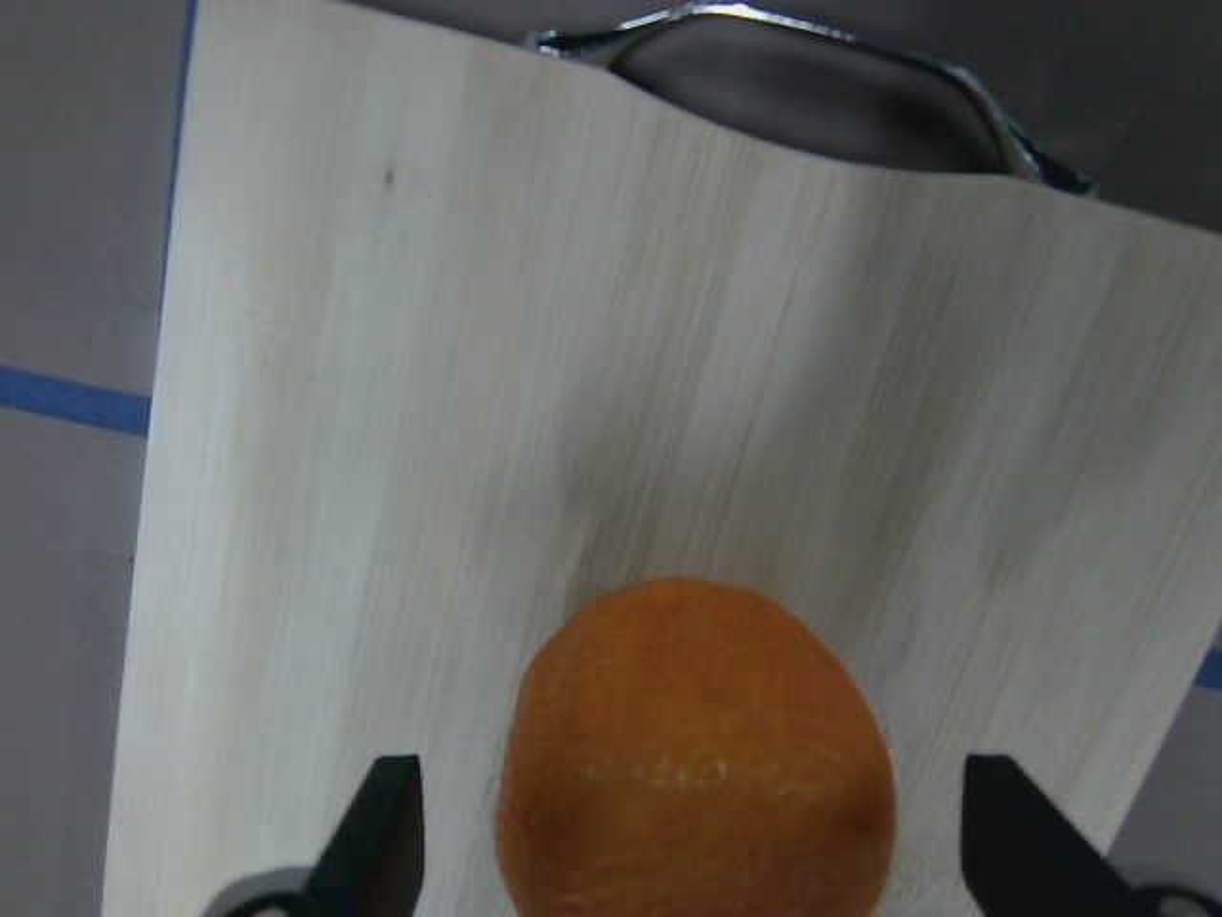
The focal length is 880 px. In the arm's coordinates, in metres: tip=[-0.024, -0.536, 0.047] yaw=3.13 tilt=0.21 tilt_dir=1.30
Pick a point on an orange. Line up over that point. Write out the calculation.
Orange: at (697, 772)
Going straight down, the gripper lands at: (684, 778)
Gap right in the image ≈ 0.002 m
Gap up in the image ≈ 0.018 m
Image right, in the arm's axes = (cos(yaw), sin(yaw)) = (cos(3.13), sin(3.13)) = (-1.000, 0.012)
Image up, in the arm's axes = (-sin(yaw), cos(yaw)) = (-0.012, -1.000)
Move = gap right · image right + gap up · image up = 0.002 · (-1.000, 0.012) + 0.018 · (-0.012, -1.000) = (-0.002, -0.018) m
Target = tip + move = (-0.024, -0.536) + (-0.002, -0.018) = (-0.026, -0.554) m
Distance to move = √((-0.002)² + (-0.018)²) = 0.018 m
Lined up before moving (within 0.02 m)? 0.018 < 0.02, so yes
